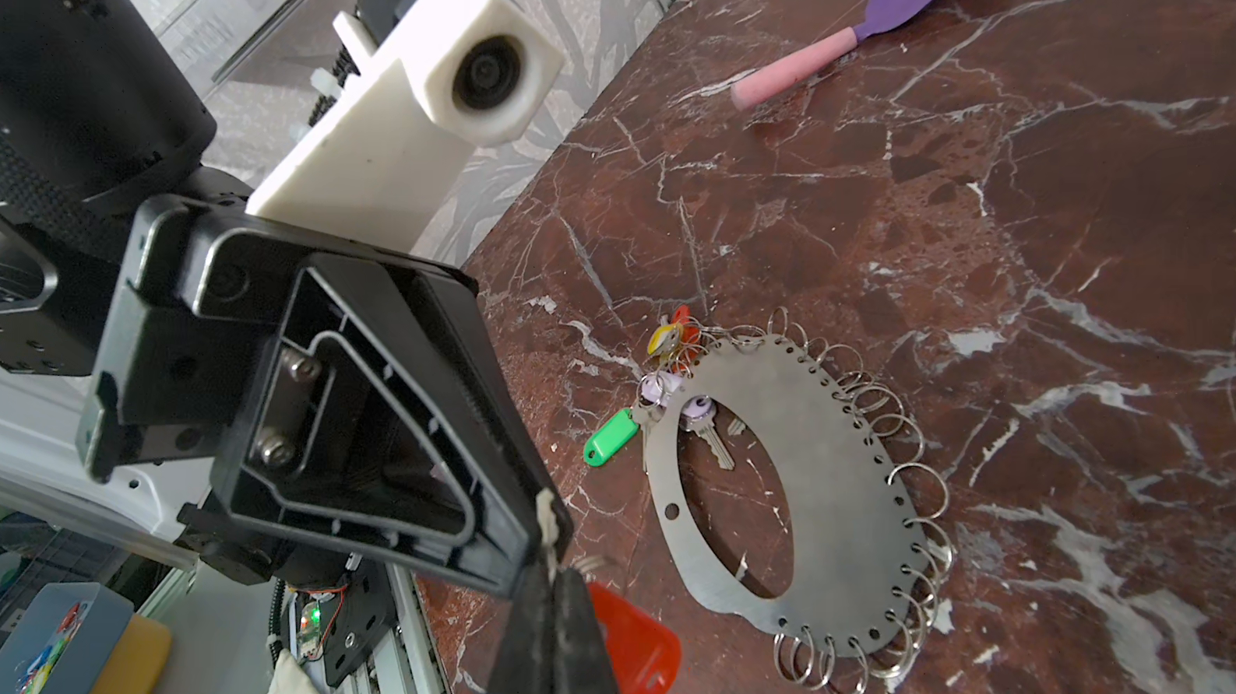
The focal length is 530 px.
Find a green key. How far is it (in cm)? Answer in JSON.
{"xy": [618, 432], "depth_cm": 37.0}
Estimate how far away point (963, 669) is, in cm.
20.1
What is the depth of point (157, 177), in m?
0.164
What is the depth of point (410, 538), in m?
0.116
